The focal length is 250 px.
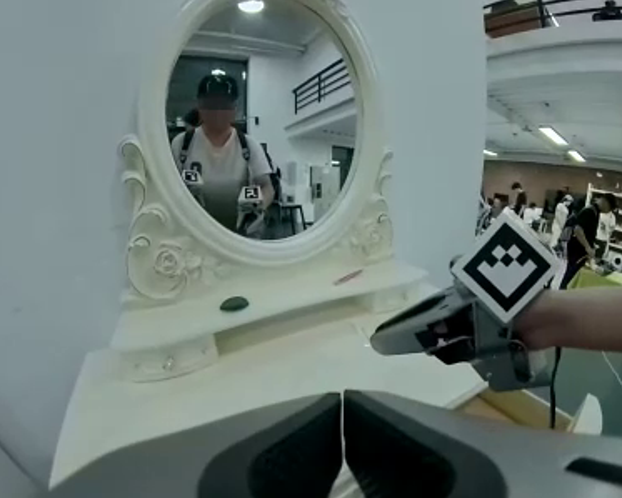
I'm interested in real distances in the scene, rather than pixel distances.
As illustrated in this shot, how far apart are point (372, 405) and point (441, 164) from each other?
2.917 ft

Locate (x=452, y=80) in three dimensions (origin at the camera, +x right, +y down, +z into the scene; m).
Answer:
(0.487, -0.614, 0.731)

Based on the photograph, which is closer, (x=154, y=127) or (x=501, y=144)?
(x=154, y=127)

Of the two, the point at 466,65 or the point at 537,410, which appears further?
the point at 466,65

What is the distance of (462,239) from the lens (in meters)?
0.949

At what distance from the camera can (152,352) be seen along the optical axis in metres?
0.377

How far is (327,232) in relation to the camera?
62.4 centimetres

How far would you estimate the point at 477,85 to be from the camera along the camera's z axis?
80.6 centimetres

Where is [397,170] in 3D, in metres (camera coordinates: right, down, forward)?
(0.248, -0.231, 0.692)

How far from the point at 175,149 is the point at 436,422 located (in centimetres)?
55.1

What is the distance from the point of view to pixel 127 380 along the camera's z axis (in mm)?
390

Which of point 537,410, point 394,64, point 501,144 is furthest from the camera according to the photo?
point 501,144

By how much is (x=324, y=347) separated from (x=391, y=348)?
0.915 feet

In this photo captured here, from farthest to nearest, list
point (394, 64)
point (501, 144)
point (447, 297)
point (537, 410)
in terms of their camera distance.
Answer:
point (501, 144) > point (394, 64) > point (537, 410) > point (447, 297)

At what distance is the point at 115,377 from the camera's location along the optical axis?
1.294 ft

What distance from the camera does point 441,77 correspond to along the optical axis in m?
0.701

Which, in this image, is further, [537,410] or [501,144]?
[501,144]

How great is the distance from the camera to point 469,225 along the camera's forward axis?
95.8cm

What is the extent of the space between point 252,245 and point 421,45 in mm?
789

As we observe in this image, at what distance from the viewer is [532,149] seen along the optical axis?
11.831 feet

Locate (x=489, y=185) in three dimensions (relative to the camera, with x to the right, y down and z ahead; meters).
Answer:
(3.420, -1.294, 4.145)

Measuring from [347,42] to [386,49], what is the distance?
13.1 cm

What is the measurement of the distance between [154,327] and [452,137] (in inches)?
40.44
